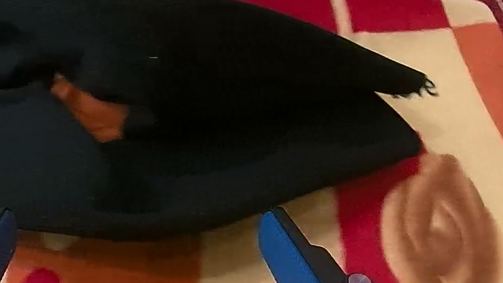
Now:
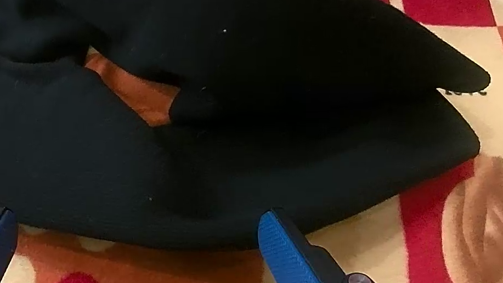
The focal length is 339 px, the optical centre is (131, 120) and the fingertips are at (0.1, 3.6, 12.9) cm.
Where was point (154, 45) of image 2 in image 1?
[105, 70]
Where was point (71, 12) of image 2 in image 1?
[36, 41]
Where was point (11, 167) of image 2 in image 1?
out of view
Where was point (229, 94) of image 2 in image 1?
[172, 109]
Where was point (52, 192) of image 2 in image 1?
[16, 200]
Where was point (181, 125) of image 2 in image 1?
[134, 139]
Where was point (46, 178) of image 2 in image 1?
[12, 188]
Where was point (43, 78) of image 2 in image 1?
[13, 100]
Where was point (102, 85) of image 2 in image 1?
[60, 107]
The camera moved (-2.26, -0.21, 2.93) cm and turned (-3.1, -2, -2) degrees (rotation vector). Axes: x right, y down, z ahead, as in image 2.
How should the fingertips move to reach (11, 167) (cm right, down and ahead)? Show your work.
Match in image 1: out of view, so can't triangulate
Depth ≈ 18.5 cm
Right of the camera ≈ -6.9 cm
Down from the camera ≈ 2.6 cm
Offset = (right, down, depth) - fingertips = (-6.9, 2.6, 18.5) - (0.1, 3.6, 12.9) = (-7.0, -1.0, 5.6) cm
Between the fingers? no
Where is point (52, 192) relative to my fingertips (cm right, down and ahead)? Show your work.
Match in image 1: (16, 200)
Lens distortion: too large to triangulate
Depth ≈ 16.6 cm
Right of the camera ≈ -4.0 cm
Down from the camera ≈ 3.6 cm
Offset = (right, down, depth) - fingertips = (-4.0, 3.6, 16.6) - (0.1, 3.6, 12.9) = (-4.1, 0.0, 3.7) cm
Between the fingers? no
